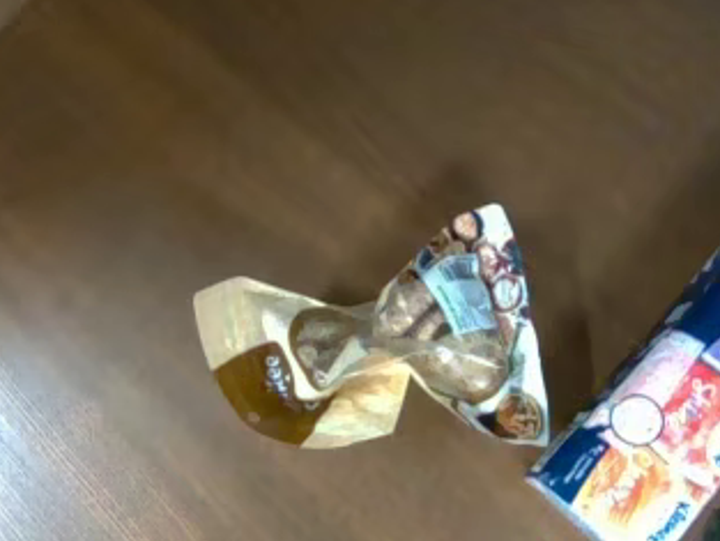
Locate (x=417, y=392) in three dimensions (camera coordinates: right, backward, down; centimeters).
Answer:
(3.6, -47.8, 7.8)

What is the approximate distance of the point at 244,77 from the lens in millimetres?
542

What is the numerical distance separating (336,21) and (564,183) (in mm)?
200

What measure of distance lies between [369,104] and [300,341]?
185 millimetres

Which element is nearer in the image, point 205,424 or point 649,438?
point 649,438

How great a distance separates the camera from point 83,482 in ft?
1.57

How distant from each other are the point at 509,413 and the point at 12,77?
0.44 metres

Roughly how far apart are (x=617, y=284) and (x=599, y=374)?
0.06m

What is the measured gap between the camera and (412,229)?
0.51 metres

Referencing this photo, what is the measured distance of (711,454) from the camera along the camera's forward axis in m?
0.40

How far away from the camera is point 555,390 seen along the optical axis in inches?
18.60

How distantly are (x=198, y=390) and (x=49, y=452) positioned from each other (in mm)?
110

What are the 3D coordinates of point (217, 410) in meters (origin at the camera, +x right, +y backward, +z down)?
(-0.094, -0.485, 0.092)

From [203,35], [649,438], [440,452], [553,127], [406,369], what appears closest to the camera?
[649,438]

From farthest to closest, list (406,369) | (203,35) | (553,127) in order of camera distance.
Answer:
(203,35) > (553,127) > (406,369)

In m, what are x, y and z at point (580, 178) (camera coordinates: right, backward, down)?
(0.145, -0.505, -0.061)

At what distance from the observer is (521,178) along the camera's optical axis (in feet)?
1.67

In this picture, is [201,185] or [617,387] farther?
[201,185]

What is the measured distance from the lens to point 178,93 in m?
0.54

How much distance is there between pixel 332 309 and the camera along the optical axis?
466 millimetres

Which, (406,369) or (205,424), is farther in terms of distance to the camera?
(205,424)

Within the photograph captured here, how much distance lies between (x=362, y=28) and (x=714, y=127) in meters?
0.25

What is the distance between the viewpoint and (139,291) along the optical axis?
0.51 metres
